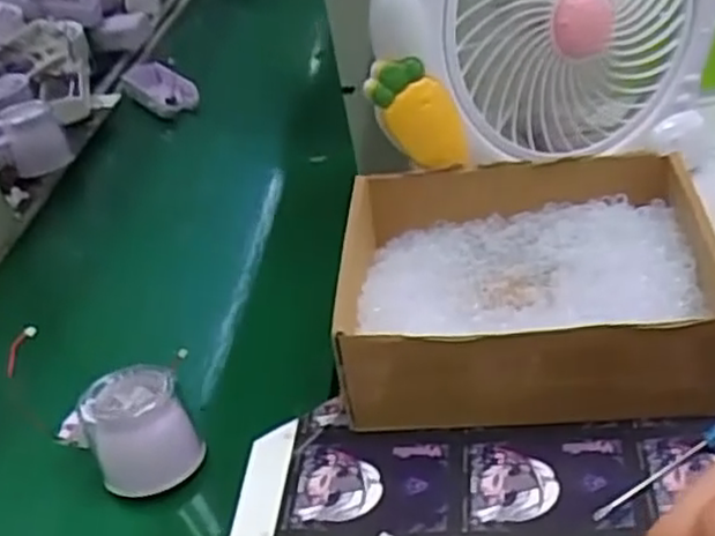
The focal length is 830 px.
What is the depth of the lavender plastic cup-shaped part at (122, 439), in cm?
47.9
